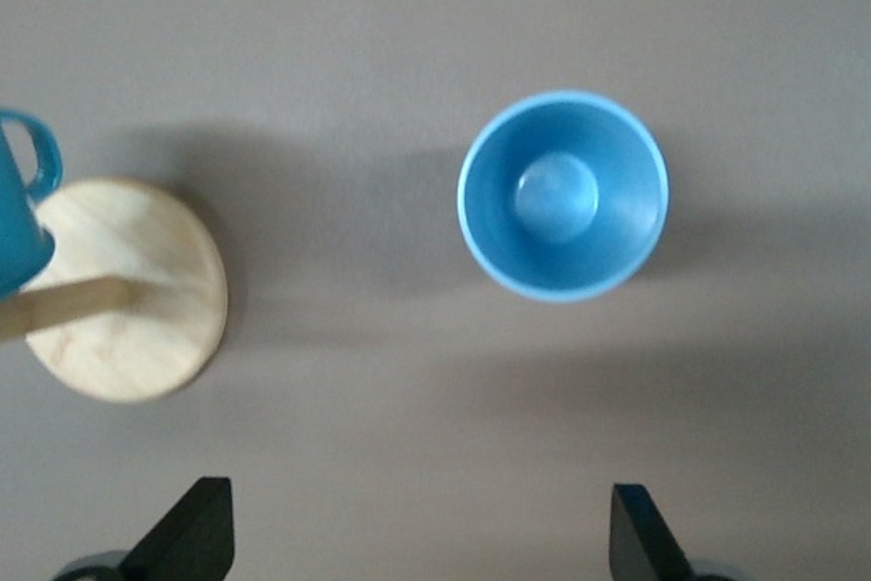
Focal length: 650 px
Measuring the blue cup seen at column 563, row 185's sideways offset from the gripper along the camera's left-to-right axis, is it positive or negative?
Positive

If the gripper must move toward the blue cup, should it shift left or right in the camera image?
Right

